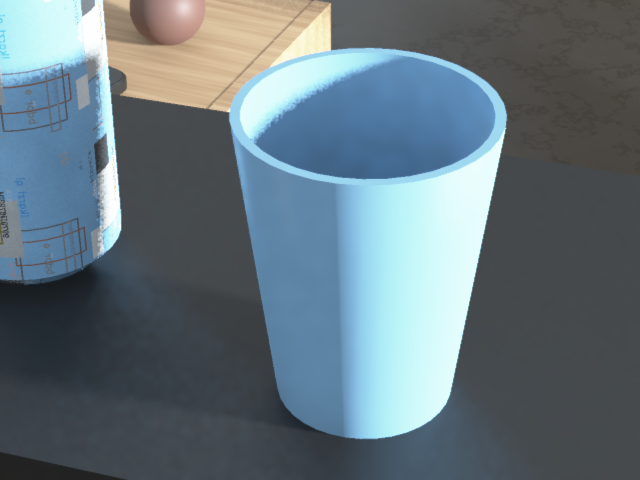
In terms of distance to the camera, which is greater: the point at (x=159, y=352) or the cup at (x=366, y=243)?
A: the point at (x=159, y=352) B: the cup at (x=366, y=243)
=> A
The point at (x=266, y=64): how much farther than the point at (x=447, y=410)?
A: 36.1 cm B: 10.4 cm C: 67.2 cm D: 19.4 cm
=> A
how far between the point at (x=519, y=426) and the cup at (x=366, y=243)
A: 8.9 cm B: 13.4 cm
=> A
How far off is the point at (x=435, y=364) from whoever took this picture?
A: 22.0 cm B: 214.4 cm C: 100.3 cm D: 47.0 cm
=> D
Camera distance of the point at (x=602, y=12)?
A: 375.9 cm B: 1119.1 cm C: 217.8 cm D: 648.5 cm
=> A
